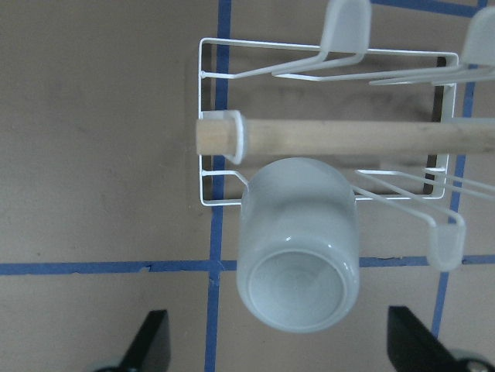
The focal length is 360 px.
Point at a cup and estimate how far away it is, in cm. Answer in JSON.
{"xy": [298, 261], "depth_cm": 16.0}
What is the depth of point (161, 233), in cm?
30.8
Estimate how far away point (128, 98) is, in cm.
28.3
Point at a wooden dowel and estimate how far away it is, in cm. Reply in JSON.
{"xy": [271, 137], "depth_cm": 13.0}
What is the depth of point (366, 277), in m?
0.355
